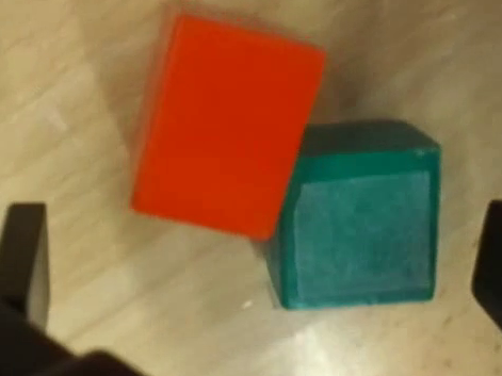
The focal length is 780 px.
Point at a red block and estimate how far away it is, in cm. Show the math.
Pixel: (236, 81)
Endpoints: (199, 225), (248, 30)
Size in pixels = √((248 − 199)² + (225 − 30)²) = 201 px
True size ≈ 3.6 cm
Depth = focal length × true size ÷ size in pixels = 780 × 3.6 ÷ 201 = 14.0 cm
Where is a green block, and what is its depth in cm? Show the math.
Pixel: (354, 241)
Endpoints: (353, 123), (353, 305)
Size in pixels = 305 − 123 = 182 px
True size ≈ 3.8 cm
Depth = focal length × true size ÷ size in pixels = 780 × 3.8 ÷ 182 = 16.3 cm
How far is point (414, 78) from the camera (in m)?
0.171
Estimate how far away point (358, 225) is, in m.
0.156
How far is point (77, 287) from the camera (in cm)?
18.7
